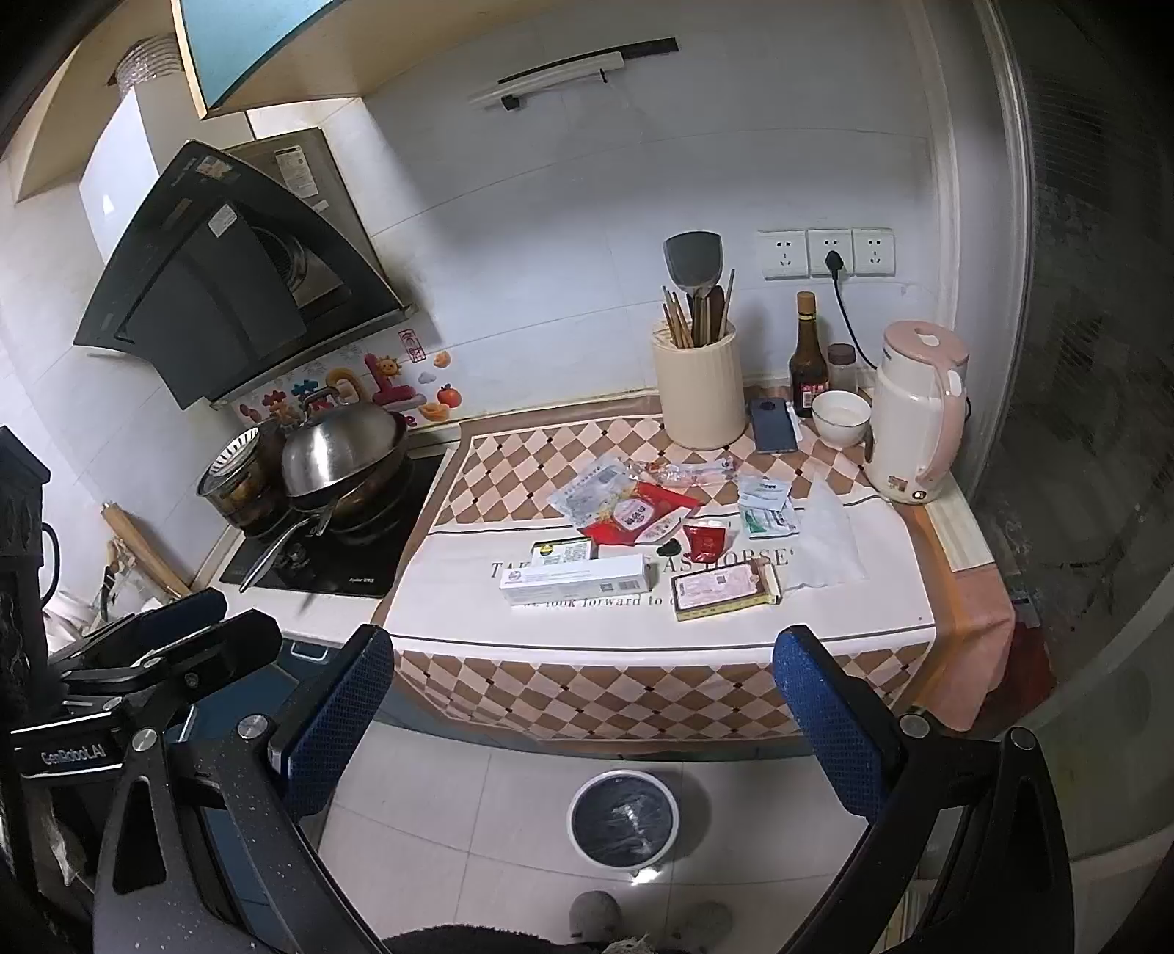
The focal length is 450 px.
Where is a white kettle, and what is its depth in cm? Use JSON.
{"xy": [919, 398], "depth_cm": 47.0}
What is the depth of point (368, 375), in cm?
100.6
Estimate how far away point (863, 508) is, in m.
0.604
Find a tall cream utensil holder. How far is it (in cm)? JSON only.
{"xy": [703, 402], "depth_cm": 74.7}
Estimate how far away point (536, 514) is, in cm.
80.1
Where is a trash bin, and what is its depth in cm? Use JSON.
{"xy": [621, 820], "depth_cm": 96.3}
